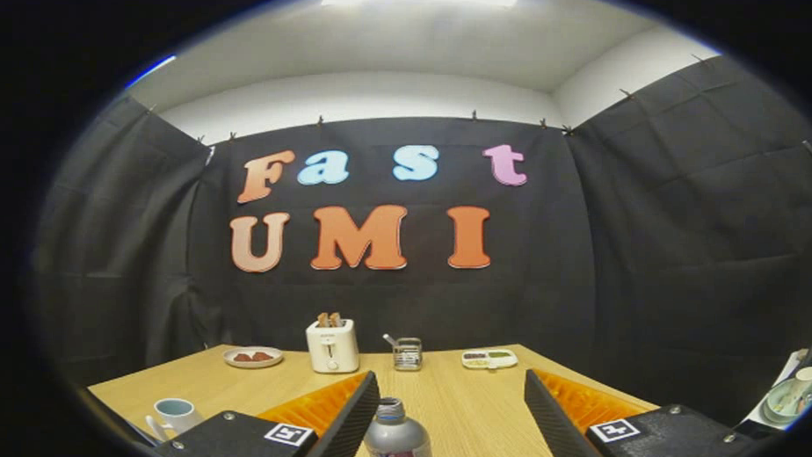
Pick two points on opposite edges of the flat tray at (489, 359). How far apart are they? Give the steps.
True size ≈ 21.4 cm
Opposite edges: (461, 359), (518, 359)
Apparent size = 518 - 461 = 57 px
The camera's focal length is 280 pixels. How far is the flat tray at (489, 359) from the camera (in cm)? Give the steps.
Depth = focal length · true size / apparent size = 280 · 21.4 / 57 = 105.1 cm
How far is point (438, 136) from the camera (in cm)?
122.3
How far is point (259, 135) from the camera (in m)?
1.098
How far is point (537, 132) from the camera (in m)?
1.316
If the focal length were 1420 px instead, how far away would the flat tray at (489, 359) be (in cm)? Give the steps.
Depth = focal length · true size / apparent size = 1420 · 21.4 / 57 = 533.1 cm
